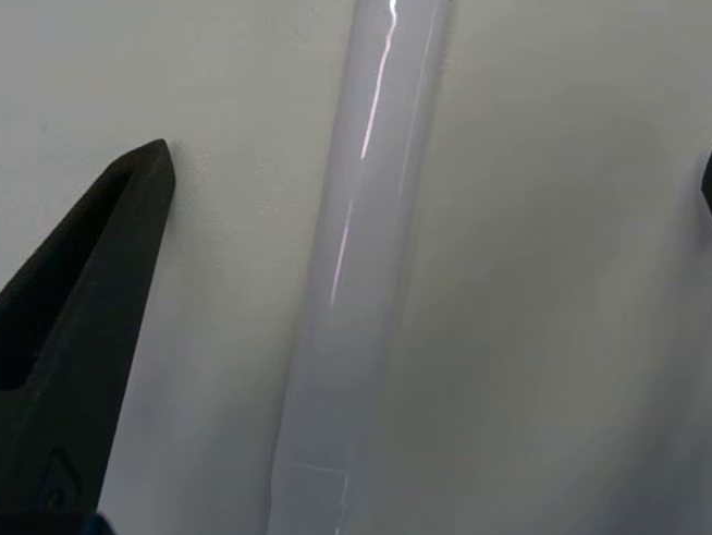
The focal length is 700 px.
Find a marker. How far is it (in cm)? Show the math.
Pixel: (369, 213)
Edge pixels: (325, 176), (415, 192)
Apparent size = √((415 - 325)² + (192 - 176)²) = 91 px
Real size ≈ 1.7 cm
Distance from the camera = focal length × real size / apparent size = 700 × 1.7 / 91 = 13.1 cm
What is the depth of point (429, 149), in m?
0.132
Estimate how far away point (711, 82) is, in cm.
13.4
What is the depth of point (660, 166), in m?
0.134
